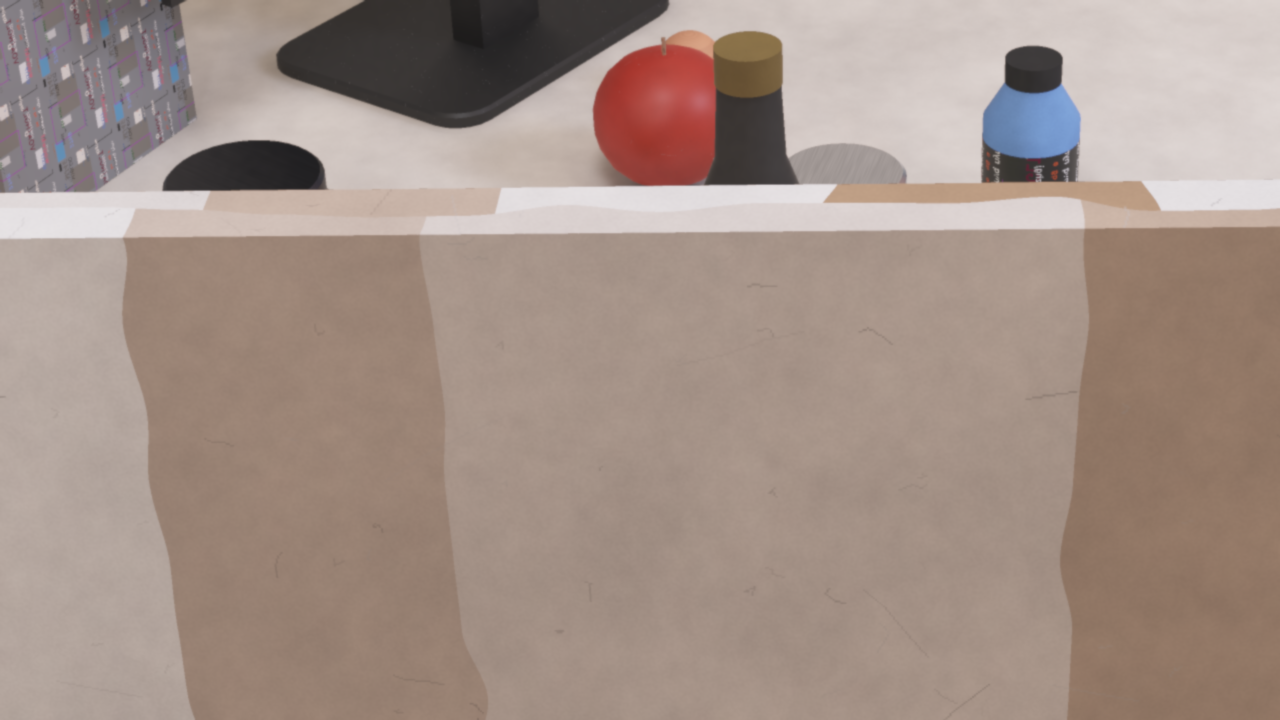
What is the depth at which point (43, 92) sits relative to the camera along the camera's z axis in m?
1.474

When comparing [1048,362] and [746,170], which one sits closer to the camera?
[1048,362]

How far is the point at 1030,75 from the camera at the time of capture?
1367mm

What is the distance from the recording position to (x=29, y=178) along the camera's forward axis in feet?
4.856

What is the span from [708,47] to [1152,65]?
273 millimetres

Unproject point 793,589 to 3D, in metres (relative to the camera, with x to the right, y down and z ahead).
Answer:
(0.035, 0.052, 0.603)

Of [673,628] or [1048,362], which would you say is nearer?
[1048,362]

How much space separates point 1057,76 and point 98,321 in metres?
0.876

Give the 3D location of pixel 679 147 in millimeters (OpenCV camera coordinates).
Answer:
(22, -118, 1463)

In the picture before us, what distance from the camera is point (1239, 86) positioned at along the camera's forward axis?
1.582 meters

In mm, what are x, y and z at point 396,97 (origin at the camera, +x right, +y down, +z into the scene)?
(-147, -159, 1599)

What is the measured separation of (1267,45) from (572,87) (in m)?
0.429

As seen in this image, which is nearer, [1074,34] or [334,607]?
[334,607]

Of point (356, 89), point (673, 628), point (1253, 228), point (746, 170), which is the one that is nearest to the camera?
point (1253, 228)

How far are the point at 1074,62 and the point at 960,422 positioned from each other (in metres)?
1.079

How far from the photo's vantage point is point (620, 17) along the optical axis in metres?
1.679

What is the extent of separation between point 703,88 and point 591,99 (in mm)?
156

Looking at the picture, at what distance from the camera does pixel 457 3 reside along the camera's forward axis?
1645 mm

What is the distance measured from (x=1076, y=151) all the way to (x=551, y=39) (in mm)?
399

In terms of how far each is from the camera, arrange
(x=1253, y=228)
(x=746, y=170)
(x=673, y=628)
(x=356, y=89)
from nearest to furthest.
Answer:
(x=1253, y=228)
(x=673, y=628)
(x=746, y=170)
(x=356, y=89)

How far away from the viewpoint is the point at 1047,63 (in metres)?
1.372

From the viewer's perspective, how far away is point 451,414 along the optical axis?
1.912ft

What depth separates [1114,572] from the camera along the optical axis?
59.5 cm
